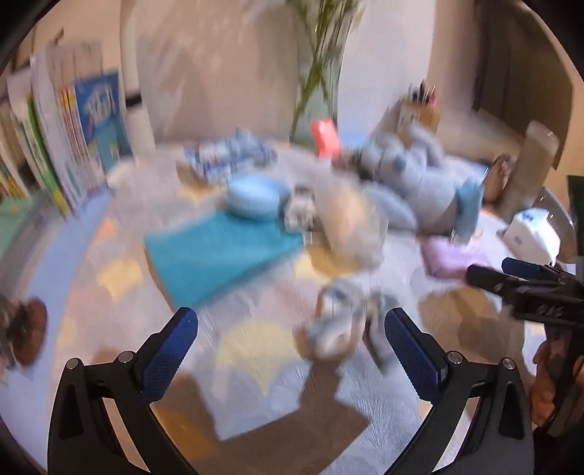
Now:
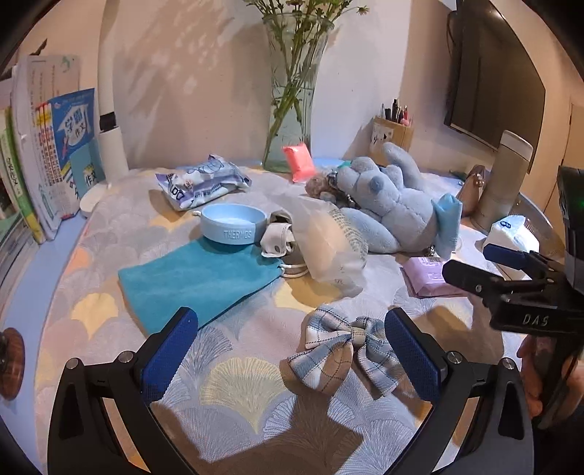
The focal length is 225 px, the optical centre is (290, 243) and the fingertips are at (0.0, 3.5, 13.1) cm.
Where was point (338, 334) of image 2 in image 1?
[352, 309]
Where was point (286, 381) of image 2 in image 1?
[298, 348]
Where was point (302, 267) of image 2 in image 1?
[323, 237]
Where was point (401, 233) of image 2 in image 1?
[422, 213]
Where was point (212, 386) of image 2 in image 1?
[228, 350]
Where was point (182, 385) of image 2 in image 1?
[200, 349]
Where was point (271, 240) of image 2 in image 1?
[294, 210]
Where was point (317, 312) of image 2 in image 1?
[333, 285]
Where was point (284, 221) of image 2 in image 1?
[307, 193]
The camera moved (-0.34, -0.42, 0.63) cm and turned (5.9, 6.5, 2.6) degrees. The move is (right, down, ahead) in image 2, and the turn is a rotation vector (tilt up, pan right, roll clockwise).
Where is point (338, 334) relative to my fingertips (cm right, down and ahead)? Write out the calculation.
In image 1: (352, 309)
Lens distortion: small
With the camera's turn undone = (352, 309) rotated by (-5.9, -6.5, -2.6) degrees = (330, 331)
Shift in x = 330 - 338 = -8 px, too small to triangulate
Depth by eye ~ 13.7 cm
Right of the camera ~ 3.2 cm
Down from the camera ~ 6.0 cm
Offset = (right, down, depth) - fingertips = (3.2, 6.0, 13.7) - (0.0, 3.5, 13.1) = (3.2, 2.5, 0.6) cm
Would the fingertips close on that exact spot? no
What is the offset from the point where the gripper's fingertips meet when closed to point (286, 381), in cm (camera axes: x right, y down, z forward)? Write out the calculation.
In image 1: (298, 348)
Lens distortion: too large to triangulate
Depth by eye ~ 12.6 cm
Right of the camera ~ -0.2 cm
Down from the camera ~ 8.9 cm
Offset = (right, down, depth) - fingertips = (-0.2, 8.9, 12.6) - (0.0, 3.5, 13.1) = (-0.2, 5.4, -0.5) cm
Would the fingertips close on that exact spot? no
